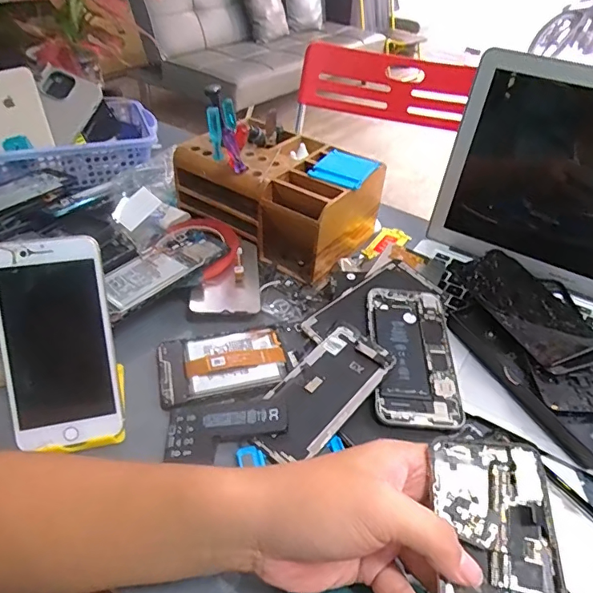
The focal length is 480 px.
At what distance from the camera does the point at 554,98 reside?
111.7 centimetres

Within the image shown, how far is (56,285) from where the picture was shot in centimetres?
58.7

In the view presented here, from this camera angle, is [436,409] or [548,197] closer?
[436,409]

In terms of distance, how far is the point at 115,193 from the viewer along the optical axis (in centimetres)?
56.6

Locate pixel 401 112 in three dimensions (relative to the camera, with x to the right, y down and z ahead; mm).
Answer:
(241, -421, 1096)

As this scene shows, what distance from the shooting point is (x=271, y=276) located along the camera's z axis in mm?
531

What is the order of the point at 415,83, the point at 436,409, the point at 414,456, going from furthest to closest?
the point at 415,83 → the point at 436,409 → the point at 414,456

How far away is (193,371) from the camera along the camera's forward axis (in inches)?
16.68

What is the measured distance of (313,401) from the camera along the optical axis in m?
0.400

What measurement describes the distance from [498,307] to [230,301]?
26.7 cm

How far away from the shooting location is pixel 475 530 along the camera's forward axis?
268 millimetres

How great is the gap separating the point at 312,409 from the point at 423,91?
36.18 inches

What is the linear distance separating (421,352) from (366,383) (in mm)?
68

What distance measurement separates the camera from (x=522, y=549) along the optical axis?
0.263 metres

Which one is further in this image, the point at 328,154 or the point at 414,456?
the point at 328,154

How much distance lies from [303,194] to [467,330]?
9.01 inches

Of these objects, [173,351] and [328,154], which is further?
[328,154]

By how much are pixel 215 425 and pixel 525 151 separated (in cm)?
97.9

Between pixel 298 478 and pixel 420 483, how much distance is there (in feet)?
0.256

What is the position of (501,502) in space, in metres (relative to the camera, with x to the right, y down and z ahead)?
(0.118, 0.119, 0.276)

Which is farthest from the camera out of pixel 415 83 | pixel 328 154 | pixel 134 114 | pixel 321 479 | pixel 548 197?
pixel 415 83

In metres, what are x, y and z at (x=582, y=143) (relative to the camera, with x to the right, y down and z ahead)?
(0.626, -0.334, 1.046)

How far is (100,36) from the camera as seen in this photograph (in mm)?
730
